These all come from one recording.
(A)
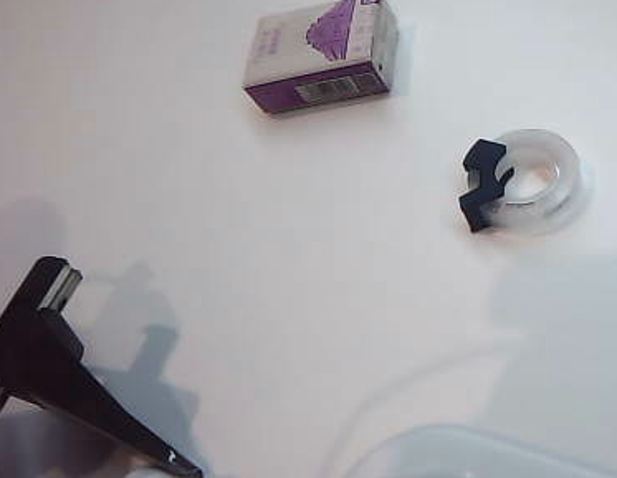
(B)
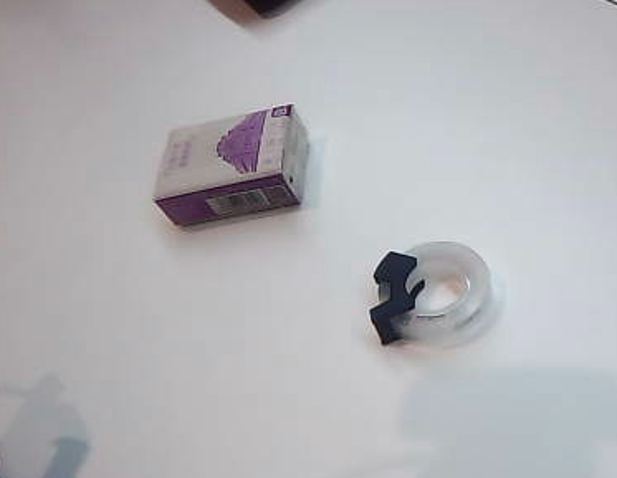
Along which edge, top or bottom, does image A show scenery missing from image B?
bottom
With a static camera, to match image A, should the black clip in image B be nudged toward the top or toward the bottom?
toward the top
